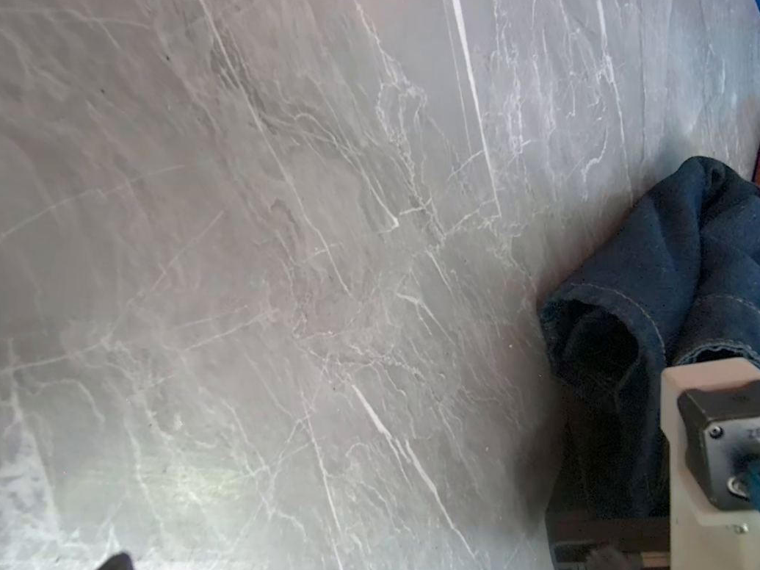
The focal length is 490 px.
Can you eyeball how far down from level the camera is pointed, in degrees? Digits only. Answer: 51
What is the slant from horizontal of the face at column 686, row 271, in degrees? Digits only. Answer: 31
